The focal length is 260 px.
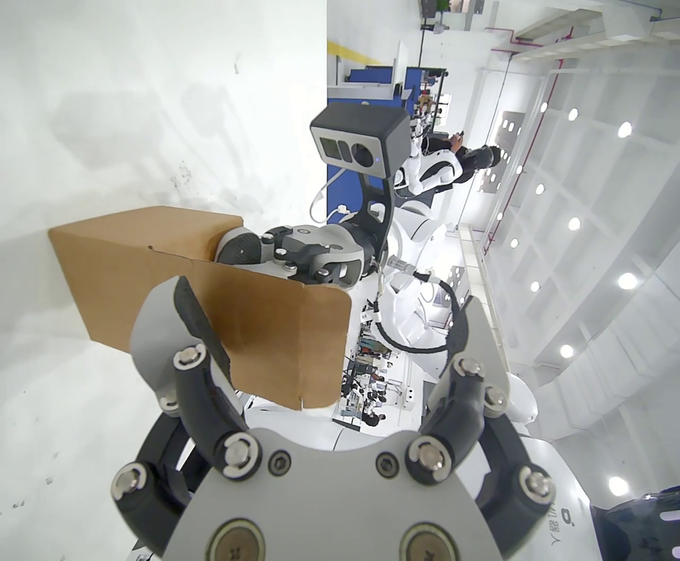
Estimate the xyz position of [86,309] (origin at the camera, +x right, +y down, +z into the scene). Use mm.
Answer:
(-156, 14, 153)

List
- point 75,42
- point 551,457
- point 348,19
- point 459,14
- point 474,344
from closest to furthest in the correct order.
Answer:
point 474,344
point 75,42
point 551,457
point 348,19
point 459,14

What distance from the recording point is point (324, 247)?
190 mm

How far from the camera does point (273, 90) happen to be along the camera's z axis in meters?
0.320

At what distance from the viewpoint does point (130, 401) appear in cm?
20.7

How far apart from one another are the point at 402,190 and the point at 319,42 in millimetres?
2073

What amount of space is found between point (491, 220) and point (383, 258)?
8278mm

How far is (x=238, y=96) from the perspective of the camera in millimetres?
261

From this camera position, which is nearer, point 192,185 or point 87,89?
point 87,89

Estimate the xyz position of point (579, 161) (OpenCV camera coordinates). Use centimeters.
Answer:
(543.5, -275.2, 513.4)

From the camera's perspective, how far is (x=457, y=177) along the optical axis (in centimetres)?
215.6

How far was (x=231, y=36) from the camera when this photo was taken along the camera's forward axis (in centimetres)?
23.2

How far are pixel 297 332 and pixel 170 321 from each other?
5.0cm

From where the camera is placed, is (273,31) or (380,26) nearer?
(273,31)

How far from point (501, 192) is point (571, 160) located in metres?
1.610

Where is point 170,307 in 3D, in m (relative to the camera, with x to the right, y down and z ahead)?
(-0.054, 0.007, 0.084)

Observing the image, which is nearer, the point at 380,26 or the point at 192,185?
the point at 192,185

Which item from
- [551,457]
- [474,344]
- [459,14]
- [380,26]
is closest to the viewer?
[474,344]

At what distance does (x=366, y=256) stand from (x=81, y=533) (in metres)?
0.325

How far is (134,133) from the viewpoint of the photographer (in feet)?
0.558

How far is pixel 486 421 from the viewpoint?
76mm

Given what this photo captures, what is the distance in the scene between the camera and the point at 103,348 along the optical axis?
0.179 meters

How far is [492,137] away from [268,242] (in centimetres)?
824.1
